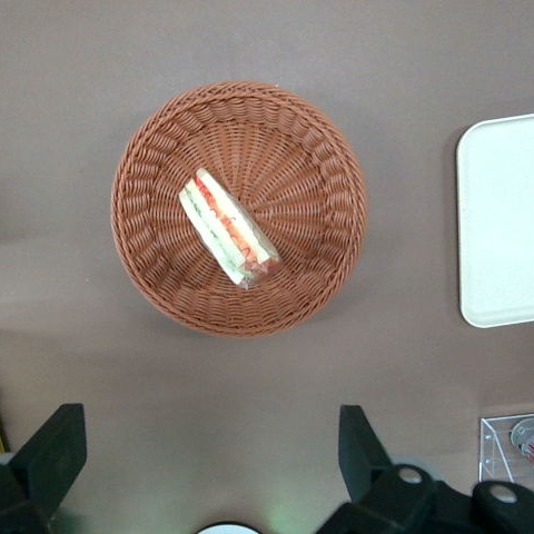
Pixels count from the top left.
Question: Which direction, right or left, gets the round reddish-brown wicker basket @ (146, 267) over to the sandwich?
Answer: right

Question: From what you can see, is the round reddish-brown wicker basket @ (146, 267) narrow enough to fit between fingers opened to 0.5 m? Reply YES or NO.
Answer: YES

